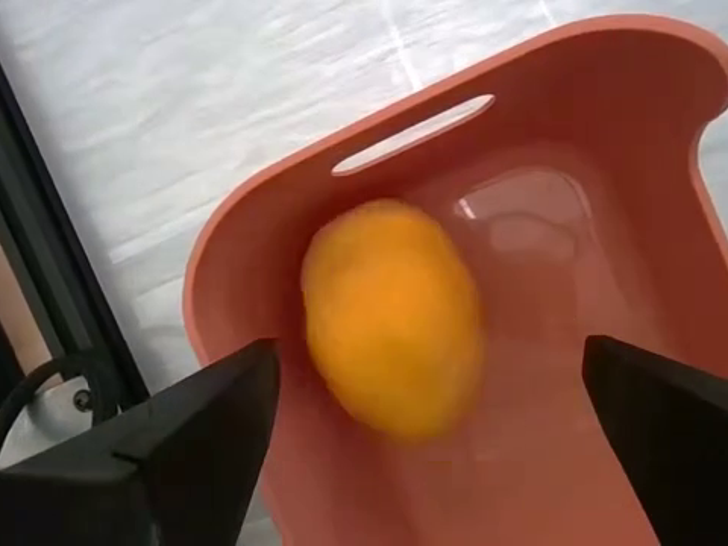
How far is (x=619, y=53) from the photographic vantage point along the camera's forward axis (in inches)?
4.39

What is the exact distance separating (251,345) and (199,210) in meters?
0.123

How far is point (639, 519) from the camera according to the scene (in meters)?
0.191

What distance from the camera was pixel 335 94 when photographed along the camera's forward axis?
0.642 ft

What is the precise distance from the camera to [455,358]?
15.1 centimetres

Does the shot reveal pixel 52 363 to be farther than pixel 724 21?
Yes

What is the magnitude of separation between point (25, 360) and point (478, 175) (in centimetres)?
21.3

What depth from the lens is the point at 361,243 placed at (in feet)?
0.500

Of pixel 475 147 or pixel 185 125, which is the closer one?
pixel 475 147

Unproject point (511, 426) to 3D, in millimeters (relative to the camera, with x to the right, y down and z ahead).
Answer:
(59, 61, 192)

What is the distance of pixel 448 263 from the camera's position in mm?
153

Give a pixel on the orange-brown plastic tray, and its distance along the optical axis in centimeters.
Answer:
[683,228], 14.2 centimeters

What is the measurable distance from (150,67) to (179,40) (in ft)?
0.054

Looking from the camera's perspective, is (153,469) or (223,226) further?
(223,226)

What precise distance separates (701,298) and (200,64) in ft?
0.665

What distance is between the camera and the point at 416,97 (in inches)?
4.57

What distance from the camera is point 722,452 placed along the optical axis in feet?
0.213

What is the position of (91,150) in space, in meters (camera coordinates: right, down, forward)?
(-0.116, -0.052, 0.214)

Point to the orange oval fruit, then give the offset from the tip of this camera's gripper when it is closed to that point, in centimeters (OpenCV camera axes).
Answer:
(392, 317), offset (-0.6, -0.7, 3.7)
